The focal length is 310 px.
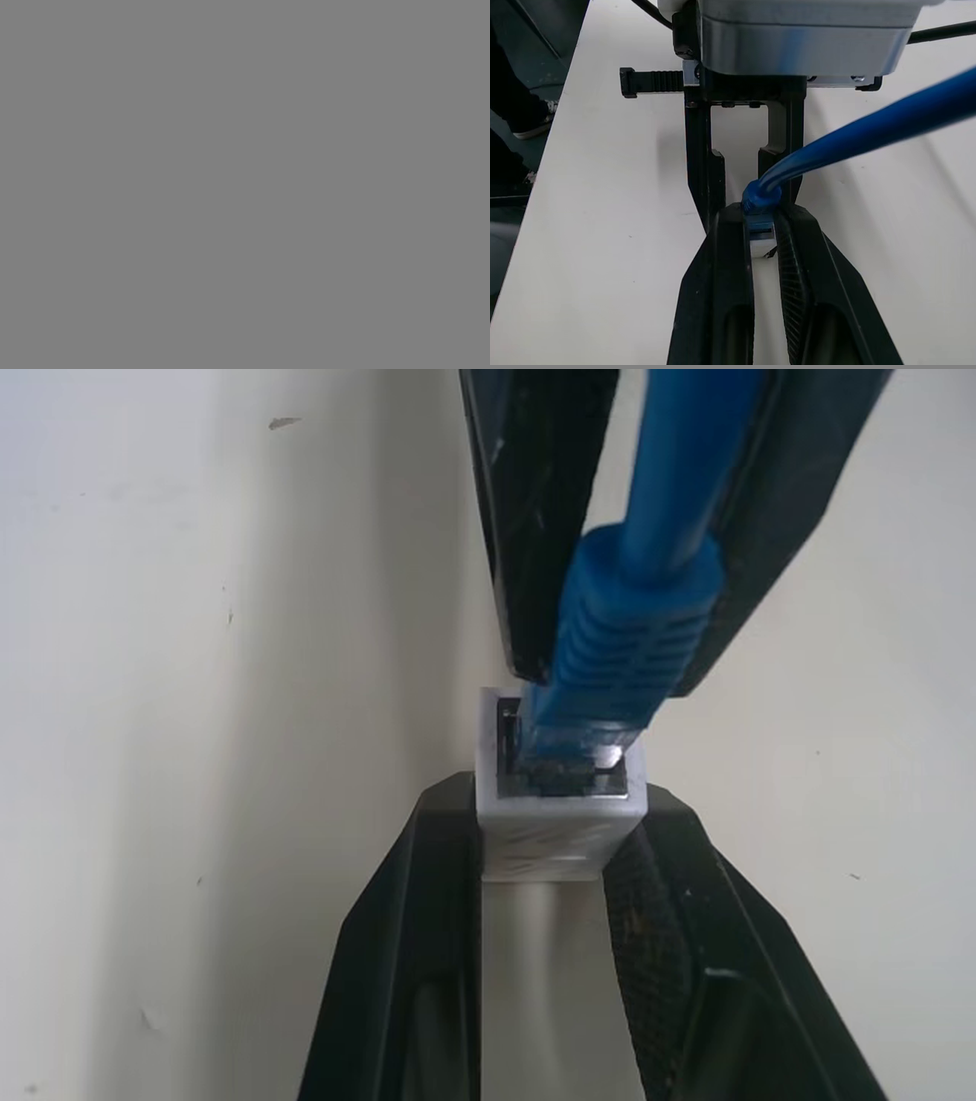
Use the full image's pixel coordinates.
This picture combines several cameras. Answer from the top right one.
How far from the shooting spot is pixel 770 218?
0.309 feet

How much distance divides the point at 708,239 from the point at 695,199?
52 mm

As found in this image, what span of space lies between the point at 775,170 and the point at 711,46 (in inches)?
1.26

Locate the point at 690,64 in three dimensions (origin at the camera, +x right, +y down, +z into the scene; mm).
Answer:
(-15, -42, 110)

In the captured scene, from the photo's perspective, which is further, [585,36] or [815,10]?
[585,36]

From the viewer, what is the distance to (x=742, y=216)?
8.0 cm

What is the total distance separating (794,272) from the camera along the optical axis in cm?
6.8

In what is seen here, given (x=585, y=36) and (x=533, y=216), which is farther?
(x=585, y=36)

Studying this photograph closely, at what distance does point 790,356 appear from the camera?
0.07m

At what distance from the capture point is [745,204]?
0.09 meters

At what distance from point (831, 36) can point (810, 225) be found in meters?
0.04

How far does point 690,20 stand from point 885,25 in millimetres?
68

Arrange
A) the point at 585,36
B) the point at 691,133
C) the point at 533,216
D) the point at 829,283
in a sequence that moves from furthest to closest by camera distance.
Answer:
the point at 585,36 > the point at 533,216 > the point at 691,133 > the point at 829,283

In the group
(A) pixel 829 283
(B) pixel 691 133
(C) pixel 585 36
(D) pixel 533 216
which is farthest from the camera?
(C) pixel 585 36

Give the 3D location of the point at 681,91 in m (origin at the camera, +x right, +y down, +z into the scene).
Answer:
(-0.022, -0.040, 0.134)

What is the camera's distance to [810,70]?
0.07 metres

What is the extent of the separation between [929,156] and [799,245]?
160 millimetres

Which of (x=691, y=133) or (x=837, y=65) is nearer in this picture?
(x=837, y=65)

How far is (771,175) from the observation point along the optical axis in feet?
0.24

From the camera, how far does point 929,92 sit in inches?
1.68

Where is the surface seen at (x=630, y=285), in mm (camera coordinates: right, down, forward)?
(-49, 50, 145)

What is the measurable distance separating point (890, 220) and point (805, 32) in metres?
0.13

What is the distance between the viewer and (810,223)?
7.7 cm
